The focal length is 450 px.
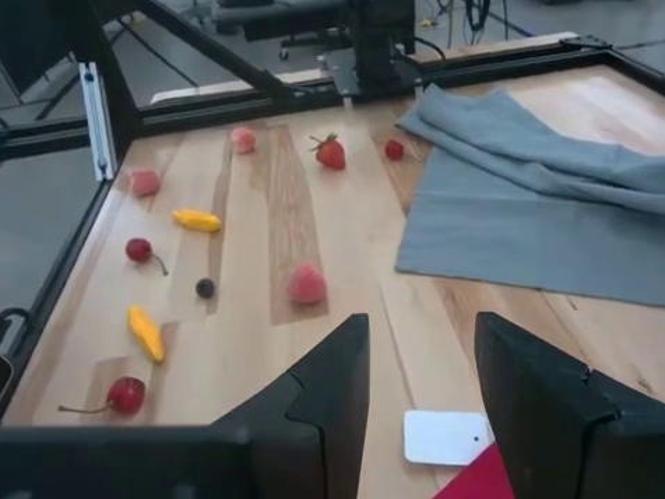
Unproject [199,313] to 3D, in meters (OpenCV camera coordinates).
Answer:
(-0.107, 0.052, 0.380)

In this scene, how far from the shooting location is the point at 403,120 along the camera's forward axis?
57.4 centimetres

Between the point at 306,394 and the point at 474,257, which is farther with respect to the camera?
the point at 474,257

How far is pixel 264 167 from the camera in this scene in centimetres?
55.9

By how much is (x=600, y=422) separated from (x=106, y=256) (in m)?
0.477

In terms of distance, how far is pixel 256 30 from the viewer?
969 millimetres

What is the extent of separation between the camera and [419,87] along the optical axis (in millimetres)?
659

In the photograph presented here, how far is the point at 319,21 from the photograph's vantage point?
0.975m

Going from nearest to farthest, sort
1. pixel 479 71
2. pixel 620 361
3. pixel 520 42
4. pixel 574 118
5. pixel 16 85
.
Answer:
1. pixel 620 361
2. pixel 574 118
3. pixel 479 71
4. pixel 520 42
5. pixel 16 85

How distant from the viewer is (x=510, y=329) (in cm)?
9.0

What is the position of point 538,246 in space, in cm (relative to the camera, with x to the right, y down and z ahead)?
(17.9, -0.2, 37.7)

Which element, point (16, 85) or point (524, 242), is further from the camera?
point (16, 85)

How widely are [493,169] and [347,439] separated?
1.479 ft

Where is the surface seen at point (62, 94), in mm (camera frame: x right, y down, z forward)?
(-1977, -1142, 3532)

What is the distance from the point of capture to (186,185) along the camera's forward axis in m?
0.548

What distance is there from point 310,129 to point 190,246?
0.845 ft

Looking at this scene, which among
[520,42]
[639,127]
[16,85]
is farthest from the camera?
[16,85]

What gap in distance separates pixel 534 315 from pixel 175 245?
0.335 meters

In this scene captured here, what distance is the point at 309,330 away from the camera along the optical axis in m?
0.348

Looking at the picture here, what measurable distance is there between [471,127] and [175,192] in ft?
1.168

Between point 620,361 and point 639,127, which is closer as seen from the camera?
point 620,361

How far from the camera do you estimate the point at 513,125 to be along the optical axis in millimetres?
537

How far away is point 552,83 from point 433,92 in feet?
0.697
